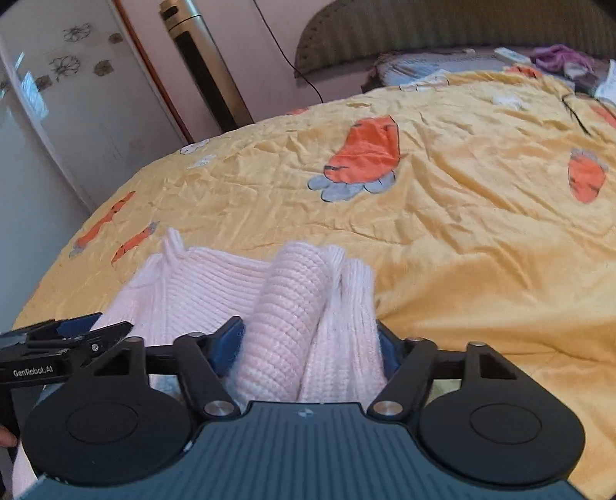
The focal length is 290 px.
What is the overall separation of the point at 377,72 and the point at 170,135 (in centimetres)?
111.3

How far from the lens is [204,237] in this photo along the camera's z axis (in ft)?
1.009

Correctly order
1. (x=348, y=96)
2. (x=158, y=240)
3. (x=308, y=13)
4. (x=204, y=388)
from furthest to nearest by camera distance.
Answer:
(x=348, y=96)
(x=308, y=13)
(x=158, y=240)
(x=204, y=388)

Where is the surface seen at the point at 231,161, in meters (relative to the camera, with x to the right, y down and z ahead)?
(-0.122, -0.163, 0.450)

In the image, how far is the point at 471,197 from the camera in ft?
0.648

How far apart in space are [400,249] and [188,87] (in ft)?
5.116

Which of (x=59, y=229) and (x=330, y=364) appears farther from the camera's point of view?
(x=59, y=229)

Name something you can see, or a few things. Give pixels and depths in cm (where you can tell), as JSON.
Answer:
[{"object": "tower fan", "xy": [204, 65], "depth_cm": 77.4}, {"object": "pink sweater", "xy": [293, 300]}]

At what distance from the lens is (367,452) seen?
0.045 meters

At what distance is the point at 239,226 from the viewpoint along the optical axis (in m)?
0.298

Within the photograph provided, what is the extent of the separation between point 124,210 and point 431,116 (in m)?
0.603

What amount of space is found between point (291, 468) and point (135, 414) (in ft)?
0.117

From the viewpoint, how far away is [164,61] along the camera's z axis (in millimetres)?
1137

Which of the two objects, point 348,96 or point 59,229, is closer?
point 59,229

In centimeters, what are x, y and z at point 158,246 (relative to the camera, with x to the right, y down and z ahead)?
(-18.8, -1.7, 33.7)

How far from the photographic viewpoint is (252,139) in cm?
50.8

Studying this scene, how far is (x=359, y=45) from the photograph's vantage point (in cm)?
98.0

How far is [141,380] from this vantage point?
61mm
